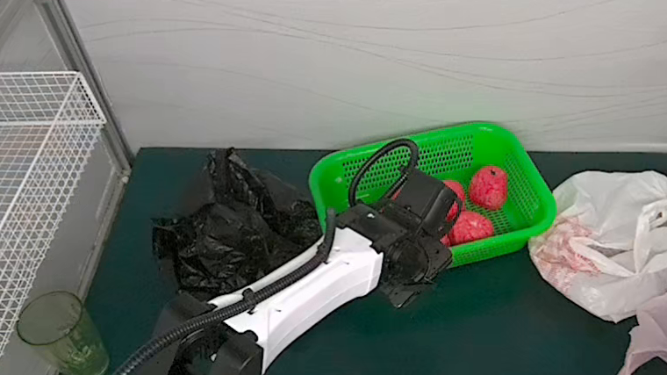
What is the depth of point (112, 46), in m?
1.075
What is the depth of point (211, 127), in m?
1.230
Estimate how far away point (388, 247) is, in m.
0.642
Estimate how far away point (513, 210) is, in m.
1.144
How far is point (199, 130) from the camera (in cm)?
122.7
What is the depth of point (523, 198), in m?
1.121
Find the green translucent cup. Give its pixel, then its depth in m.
(57, 320), 0.857 m
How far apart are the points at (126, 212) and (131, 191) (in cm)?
5.2
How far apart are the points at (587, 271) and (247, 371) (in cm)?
65.8
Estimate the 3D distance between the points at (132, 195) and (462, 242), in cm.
63.2
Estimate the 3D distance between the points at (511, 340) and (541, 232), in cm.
17.8
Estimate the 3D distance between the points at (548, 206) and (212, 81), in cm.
62.2
